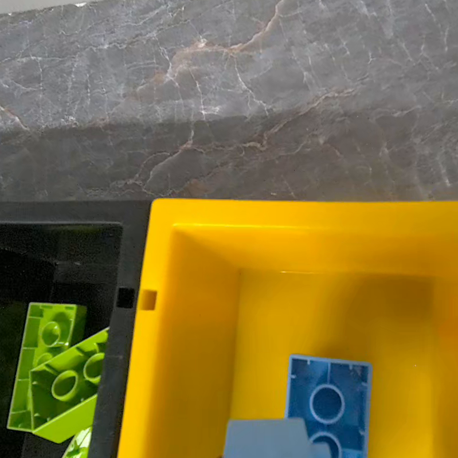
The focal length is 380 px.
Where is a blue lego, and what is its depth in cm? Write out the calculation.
Position in the image: (328, 384)
Opposite edges: (285, 414), (368, 418)
Size in the image = sqrt((368 - 285)^2 + (418 - 414)^2) = 83 px
True size: about 3.1 cm
Depth = focal length * true size / size in the image = 380 * 3.1 / 83 = 14.2 cm
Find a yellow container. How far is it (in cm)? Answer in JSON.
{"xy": [382, 284], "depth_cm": 19.1}
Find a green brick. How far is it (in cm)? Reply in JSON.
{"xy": [53, 324], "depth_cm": 20.8}
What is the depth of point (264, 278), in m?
0.200
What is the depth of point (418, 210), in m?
0.120
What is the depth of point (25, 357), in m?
0.209
